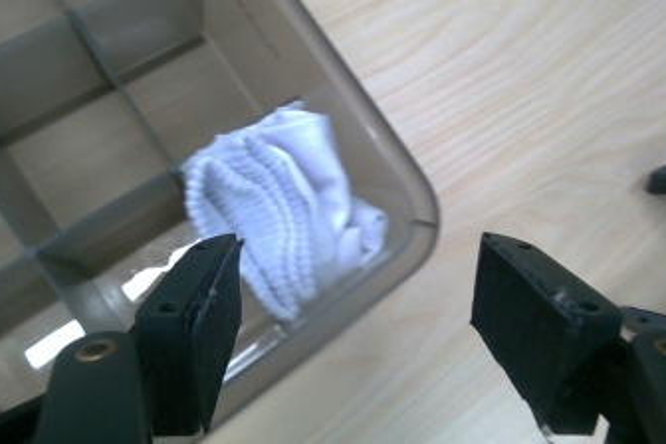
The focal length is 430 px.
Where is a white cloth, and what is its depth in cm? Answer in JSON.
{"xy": [268, 193], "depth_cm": 15.7}
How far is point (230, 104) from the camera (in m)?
0.225
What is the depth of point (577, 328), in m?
0.068
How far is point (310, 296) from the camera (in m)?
0.153
